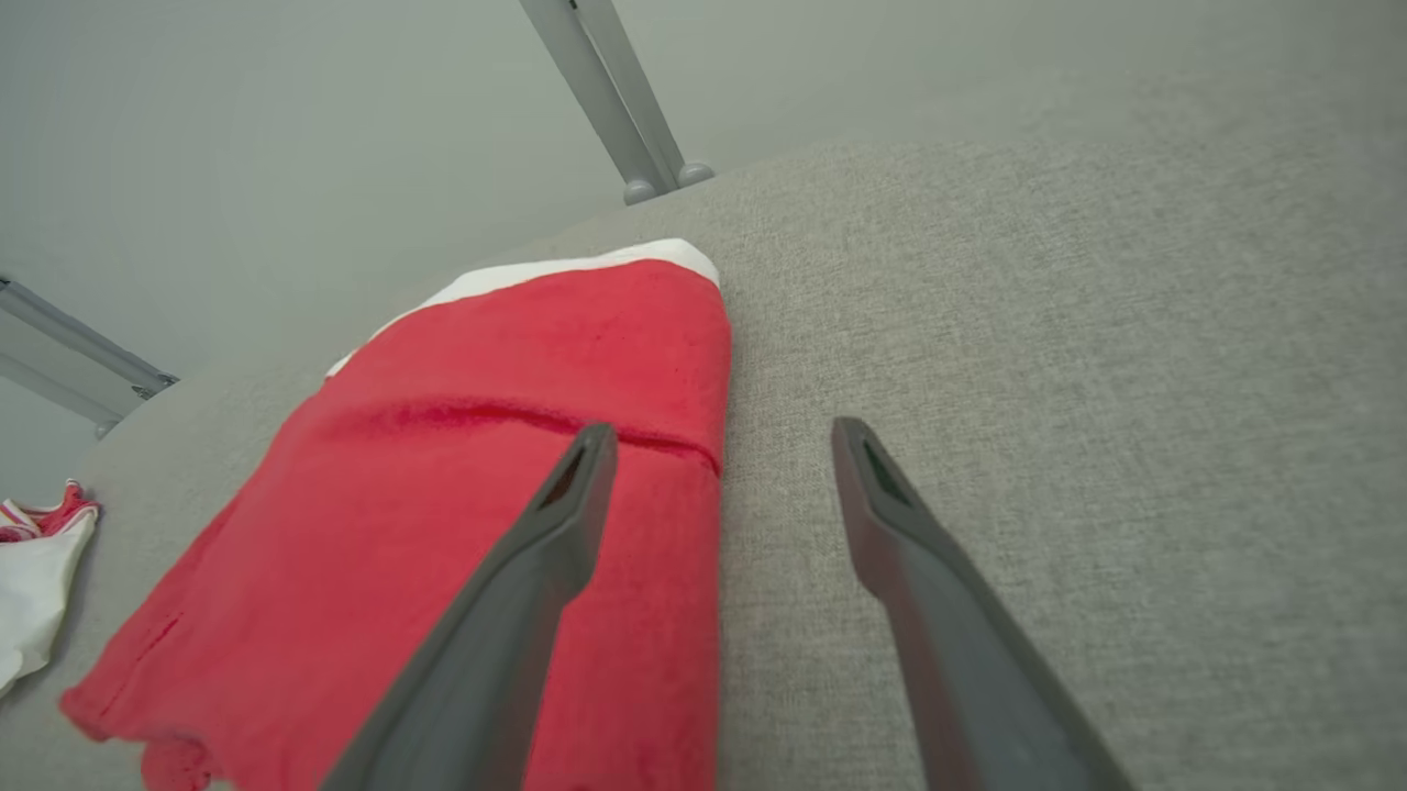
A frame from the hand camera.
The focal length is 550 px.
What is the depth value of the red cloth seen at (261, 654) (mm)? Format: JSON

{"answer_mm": 120}

